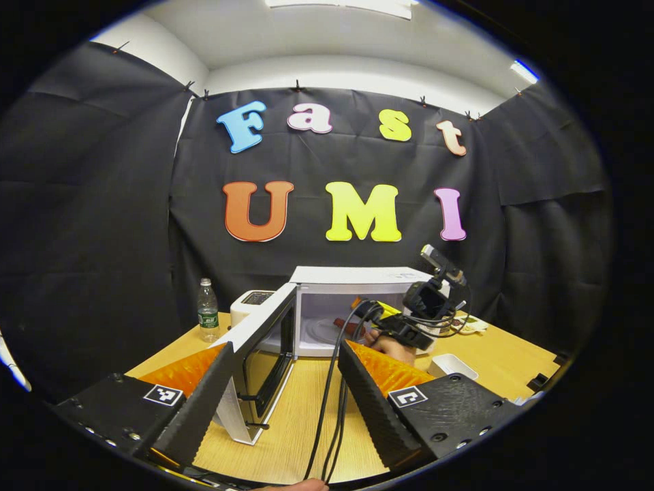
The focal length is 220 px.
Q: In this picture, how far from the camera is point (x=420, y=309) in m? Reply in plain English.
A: Maybe 0.324 m.
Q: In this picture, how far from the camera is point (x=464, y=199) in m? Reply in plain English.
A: Maybe 0.935 m.
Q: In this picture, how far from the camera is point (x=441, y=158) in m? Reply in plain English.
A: Maybe 0.952 m.
